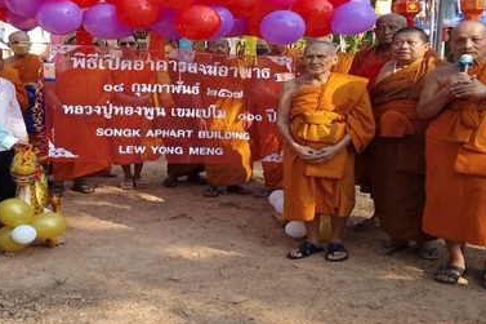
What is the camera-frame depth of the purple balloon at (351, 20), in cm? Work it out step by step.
Edge pixels: (331, 18), (376, 18)
Real size across the view ≈ 33.6 cm
Apparent size = 376 - 331 = 45 px
Focal length ≈ 640 px
Depth = focal length · real size / apparent size = 640 · 33.6 / 45 = 477.9 cm
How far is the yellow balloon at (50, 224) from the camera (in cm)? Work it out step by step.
Edge pixels: (28, 222), (66, 222)
Real size across the view ≈ 26.5 cm
Apparent size = 66 - 28 = 38 px
Depth = focal length · real size / apparent size = 640 · 26.5 / 38 = 446.3 cm
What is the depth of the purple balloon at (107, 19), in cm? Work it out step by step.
Edge pixels: (85, 29), (132, 30)
Real size across the view ≈ 34.9 cm
Apparent size = √((132 - 85)² + (30 - 29)²) = 47 px
Depth = focal length · real size / apparent size = 640 · 34.9 / 47 = 475.2 cm
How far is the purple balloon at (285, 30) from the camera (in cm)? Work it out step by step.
Edge pixels: (259, 28), (305, 27)
Real size across the view ≈ 33.9 cm
Apparent size = √((305 - 259)² + (28 - 27)²) = 46 px
Depth = focal length · real size / apparent size = 640 · 33.9 / 46 = 471.7 cm
